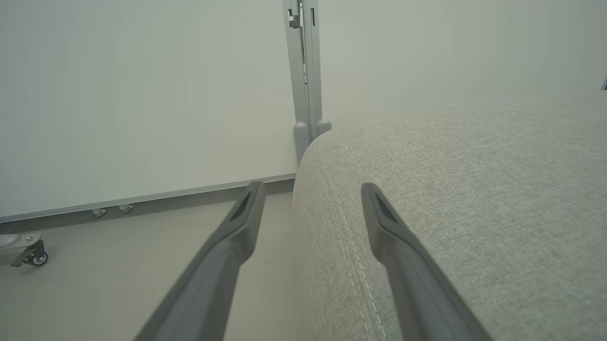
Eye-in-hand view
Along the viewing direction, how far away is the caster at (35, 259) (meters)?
Its depth is about 0.590 m.
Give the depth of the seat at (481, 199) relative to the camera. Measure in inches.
It's 6.2 in away.
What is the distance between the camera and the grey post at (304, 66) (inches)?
23.8 in or so.
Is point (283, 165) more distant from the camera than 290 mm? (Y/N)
Y
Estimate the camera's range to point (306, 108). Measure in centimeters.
I'd estimate 65.6 cm.
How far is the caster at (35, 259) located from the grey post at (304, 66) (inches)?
Straight line: 33.6 in.
